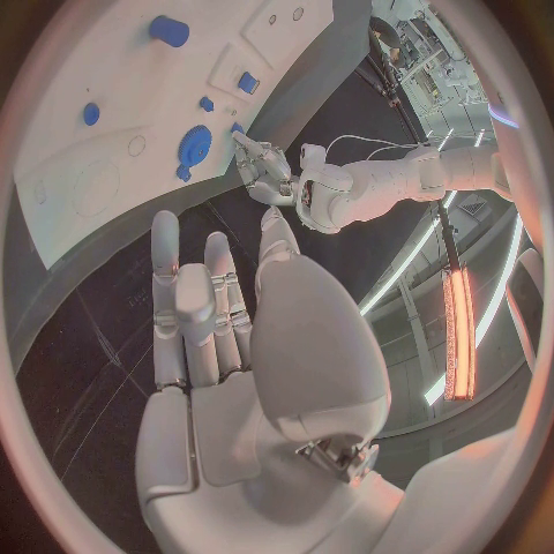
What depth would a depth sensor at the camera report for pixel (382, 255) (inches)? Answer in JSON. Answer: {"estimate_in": 42.5}
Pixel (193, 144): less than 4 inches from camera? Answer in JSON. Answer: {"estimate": false}
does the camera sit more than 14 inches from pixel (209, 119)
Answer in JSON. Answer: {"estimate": false}
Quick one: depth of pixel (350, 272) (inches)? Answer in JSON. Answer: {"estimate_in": 45.3}
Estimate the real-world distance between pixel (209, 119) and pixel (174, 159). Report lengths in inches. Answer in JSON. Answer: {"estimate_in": 2.9}
